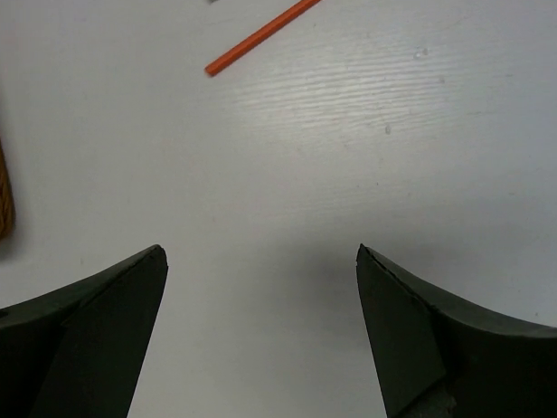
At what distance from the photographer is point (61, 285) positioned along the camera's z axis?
1.126 feet

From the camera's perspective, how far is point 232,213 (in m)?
0.290

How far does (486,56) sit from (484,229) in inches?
4.54

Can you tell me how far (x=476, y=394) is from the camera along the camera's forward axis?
63mm

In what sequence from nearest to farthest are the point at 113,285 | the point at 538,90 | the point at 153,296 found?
the point at 113,285
the point at 153,296
the point at 538,90

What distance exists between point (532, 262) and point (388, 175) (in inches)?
4.52

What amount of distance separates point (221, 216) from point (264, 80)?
0.370 ft

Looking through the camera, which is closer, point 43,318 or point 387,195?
point 43,318

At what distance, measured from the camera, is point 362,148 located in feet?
0.850

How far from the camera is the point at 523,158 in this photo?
0.771ft

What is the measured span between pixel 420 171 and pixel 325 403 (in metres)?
0.205

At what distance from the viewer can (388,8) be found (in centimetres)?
24.2

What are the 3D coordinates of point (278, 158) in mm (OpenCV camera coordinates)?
(0, -39, 275)

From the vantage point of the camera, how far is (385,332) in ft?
0.360

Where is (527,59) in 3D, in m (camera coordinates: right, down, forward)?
(0.159, -0.096, 0.227)

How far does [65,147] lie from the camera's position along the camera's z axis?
320 millimetres

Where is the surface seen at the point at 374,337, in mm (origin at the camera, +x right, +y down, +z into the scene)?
(34, 45, 122)

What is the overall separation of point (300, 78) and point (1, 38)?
280mm

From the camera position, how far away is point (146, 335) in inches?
4.95

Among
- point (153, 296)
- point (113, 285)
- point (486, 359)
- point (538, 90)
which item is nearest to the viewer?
point (486, 359)

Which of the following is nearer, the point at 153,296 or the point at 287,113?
the point at 153,296

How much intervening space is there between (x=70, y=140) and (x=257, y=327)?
237 mm

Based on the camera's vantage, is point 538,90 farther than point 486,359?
Yes
